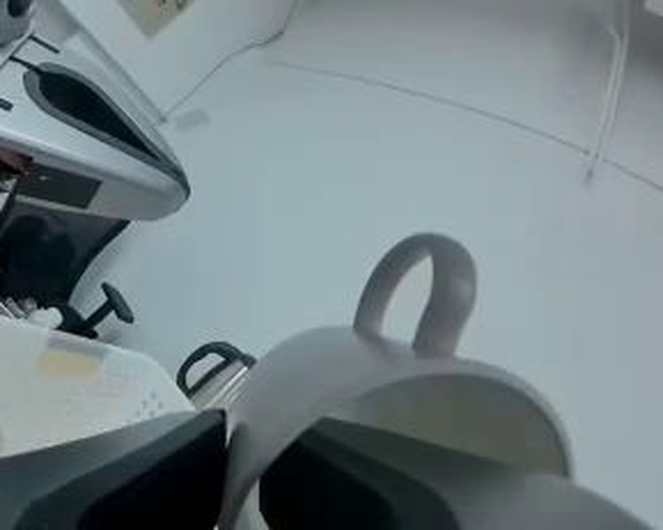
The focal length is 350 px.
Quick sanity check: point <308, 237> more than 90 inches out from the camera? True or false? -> false
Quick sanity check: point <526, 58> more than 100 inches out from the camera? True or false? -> false
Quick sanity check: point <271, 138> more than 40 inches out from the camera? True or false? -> true
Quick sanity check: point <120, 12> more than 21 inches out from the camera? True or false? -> true
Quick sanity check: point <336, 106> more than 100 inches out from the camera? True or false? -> false
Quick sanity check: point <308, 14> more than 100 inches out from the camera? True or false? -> false
